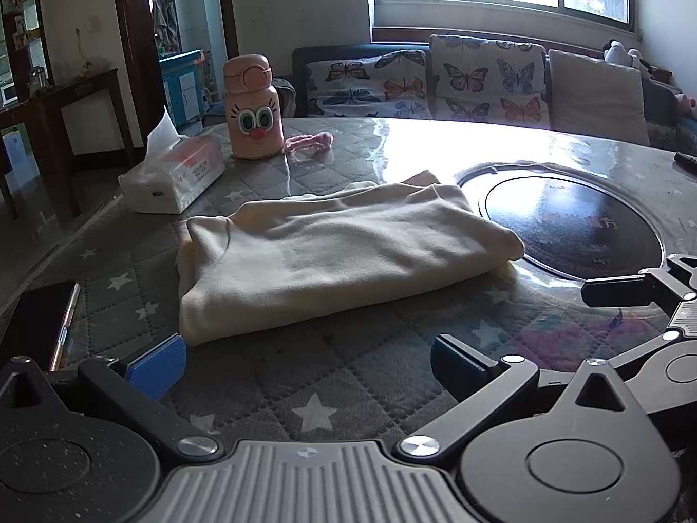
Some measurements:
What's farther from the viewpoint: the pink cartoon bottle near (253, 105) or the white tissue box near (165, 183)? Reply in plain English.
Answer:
Between the pink cartoon bottle near (253, 105) and the white tissue box near (165, 183), the more distant from the lens is the pink cartoon bottle.
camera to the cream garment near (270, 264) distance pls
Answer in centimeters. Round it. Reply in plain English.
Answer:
The camera sees the cream garment near (270, 264) at a depth of 30 centimeters.
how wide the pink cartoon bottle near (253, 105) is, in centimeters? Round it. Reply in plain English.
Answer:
The pink cartoon bottle near (253, 105) is roughly 8 centimeters across.
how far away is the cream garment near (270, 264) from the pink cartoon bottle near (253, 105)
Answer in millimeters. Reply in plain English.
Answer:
A string stretched from the pink cartoon bottle near (253, 105) to the cream garment near (270, 264) would measure 308 millimeters.
